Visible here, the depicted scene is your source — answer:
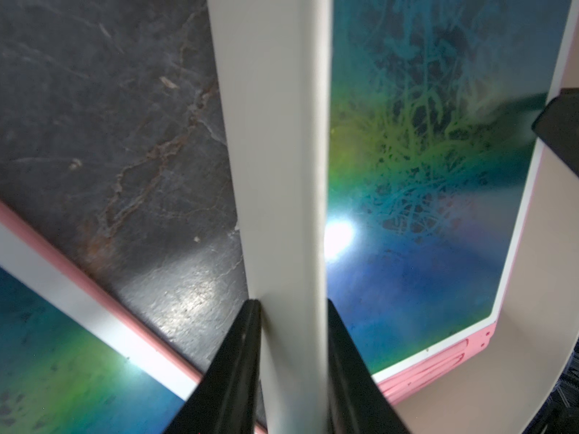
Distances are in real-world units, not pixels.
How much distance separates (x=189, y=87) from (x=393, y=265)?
0.436 feet

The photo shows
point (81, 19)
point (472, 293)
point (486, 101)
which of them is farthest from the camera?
point (472, 293)

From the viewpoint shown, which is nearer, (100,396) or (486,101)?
(100,396)

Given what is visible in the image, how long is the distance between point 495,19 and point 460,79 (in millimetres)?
27

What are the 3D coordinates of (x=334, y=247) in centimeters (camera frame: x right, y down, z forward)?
(2.3, 1.4, 12.5)

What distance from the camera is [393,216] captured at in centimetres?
13.1

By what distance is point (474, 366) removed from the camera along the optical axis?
220 mm

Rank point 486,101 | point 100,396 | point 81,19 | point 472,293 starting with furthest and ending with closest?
1. point 472,293
2. point 486,101
3. point 100,396
4. point 81,19

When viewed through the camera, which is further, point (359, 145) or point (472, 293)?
point (472, 293)

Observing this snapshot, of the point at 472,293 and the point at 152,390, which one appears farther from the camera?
the point at 472,293

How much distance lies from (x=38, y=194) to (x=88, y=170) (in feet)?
0.050

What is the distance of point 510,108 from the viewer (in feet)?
0.436

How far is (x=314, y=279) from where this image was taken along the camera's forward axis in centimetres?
6.5

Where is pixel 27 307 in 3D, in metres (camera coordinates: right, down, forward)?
(-0.088, 0.028, 0.079)

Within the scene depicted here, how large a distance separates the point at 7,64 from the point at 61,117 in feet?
0.054

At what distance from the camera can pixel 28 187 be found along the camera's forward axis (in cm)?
7.4

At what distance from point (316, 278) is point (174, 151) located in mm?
71

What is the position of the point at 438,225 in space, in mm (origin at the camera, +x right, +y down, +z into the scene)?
(87, 5, 146)

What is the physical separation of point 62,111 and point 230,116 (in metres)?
0.053

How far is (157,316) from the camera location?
101mm

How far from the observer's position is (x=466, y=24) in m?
0.104

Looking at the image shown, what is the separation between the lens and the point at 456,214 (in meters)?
0.148

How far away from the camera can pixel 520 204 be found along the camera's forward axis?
16.3 centimetres
